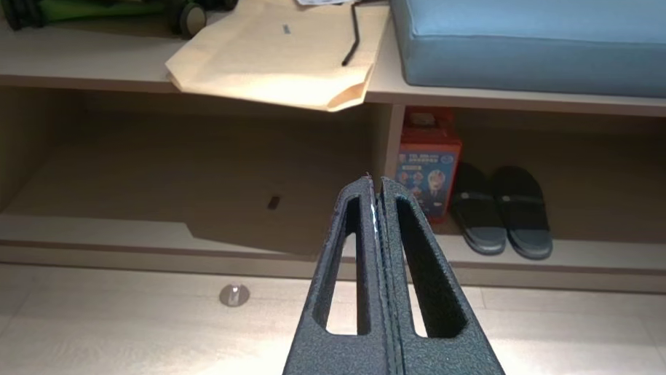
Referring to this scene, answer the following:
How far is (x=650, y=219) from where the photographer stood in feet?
3.38

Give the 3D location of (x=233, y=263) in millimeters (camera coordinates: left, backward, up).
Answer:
(199, -936, -152)

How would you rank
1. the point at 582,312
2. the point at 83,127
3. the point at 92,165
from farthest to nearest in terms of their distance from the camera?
the point at 83,127
the point at 92,165
the point at 582,312

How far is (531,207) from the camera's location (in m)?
1.00

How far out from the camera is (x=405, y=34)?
2.436 ft

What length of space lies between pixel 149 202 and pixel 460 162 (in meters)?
0.70

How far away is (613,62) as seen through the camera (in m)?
0.69

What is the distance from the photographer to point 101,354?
31.94 inches

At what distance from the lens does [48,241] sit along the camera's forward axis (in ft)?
3.03

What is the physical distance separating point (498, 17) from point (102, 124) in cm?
99.9

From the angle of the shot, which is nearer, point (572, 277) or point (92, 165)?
point (572, 277)

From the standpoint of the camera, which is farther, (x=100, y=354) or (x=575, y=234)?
(x=575, y=234)

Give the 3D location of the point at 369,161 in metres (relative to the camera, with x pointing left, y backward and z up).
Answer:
(-0.088, -1.149, 0.063)

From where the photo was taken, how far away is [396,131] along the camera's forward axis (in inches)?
29.42

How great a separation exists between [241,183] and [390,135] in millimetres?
448

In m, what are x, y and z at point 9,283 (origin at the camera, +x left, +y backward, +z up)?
(0.645, -0.923, -0.191)

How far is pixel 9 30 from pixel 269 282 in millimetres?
652

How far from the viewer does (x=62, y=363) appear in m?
0.80

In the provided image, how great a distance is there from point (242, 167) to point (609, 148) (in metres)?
0.95

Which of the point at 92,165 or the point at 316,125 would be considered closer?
the point at 92,165

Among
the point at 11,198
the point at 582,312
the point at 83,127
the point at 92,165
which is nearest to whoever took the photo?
the point at 582,312

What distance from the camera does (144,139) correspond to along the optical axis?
1.19 metres

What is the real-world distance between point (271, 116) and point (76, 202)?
1.709 feet
